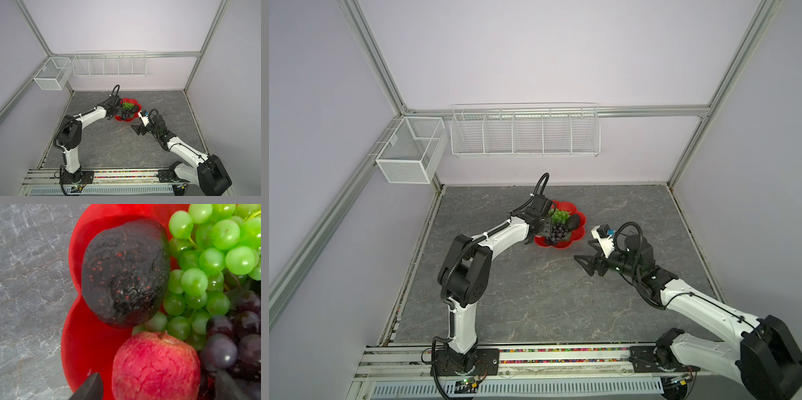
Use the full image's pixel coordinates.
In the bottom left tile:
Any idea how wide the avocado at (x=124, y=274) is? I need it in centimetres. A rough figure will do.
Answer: Around 5 cm across.
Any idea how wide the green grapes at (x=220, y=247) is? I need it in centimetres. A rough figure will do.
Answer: Around 2 cm across.
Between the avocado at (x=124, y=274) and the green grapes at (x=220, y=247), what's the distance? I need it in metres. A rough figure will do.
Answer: Somewhere around 0.07 m.
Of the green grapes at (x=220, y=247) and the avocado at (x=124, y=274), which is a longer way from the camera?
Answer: The green grapes lies farther out.
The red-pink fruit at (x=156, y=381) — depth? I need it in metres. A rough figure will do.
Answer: About 0.09 m.
